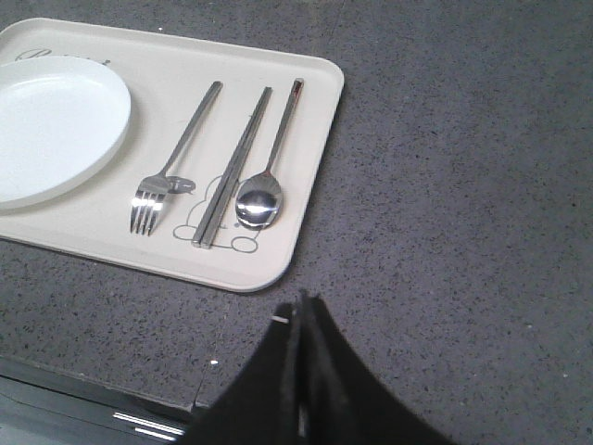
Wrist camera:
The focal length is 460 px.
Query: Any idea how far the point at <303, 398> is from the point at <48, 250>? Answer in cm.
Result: That's roughly 31.5 cm.
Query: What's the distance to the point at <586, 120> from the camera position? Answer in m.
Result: Maybe 0.419 m.
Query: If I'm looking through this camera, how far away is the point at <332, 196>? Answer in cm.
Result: The point at <332, 196> sits about 37.4 cm away.
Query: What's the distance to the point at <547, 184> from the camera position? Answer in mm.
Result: Roughly 377 mm from the viewpoint.
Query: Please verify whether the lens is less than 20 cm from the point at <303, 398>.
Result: Yes.
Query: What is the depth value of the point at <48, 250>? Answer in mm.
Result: About 348 mm from the camera.
